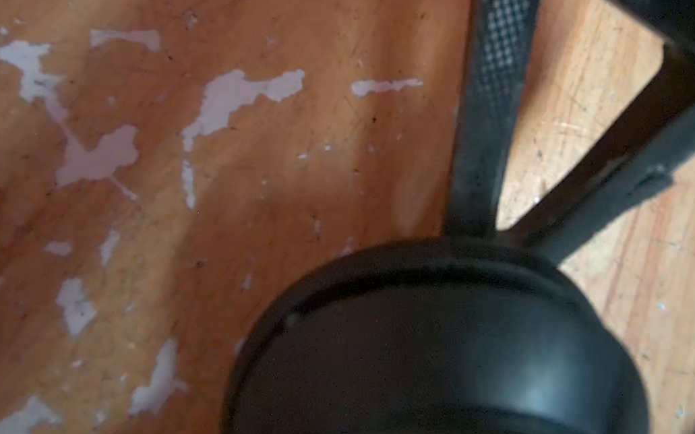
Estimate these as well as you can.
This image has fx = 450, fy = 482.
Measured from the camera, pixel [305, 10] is 12 cm away.
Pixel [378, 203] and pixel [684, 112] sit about 7 cm from each other.
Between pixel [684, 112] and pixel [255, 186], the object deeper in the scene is pixel [255, 186].
